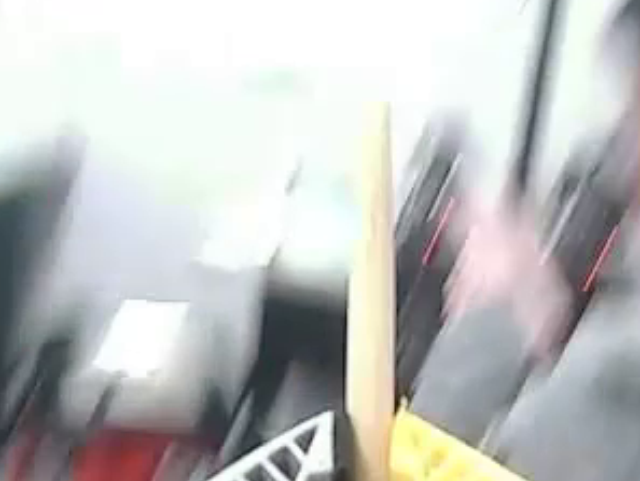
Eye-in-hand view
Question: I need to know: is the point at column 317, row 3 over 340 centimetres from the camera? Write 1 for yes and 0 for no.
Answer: 0

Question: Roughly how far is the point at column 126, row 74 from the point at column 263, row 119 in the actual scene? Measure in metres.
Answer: About 0.311 metres apart.

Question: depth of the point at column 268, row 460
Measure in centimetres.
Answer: Its depth is about 12.0 centimetres.

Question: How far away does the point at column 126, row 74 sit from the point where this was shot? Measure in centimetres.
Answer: Estimated at 206.6 centimetres.

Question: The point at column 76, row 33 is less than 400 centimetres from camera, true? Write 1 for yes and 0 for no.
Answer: 1

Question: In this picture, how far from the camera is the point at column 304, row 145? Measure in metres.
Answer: It's 1.960 metres away.

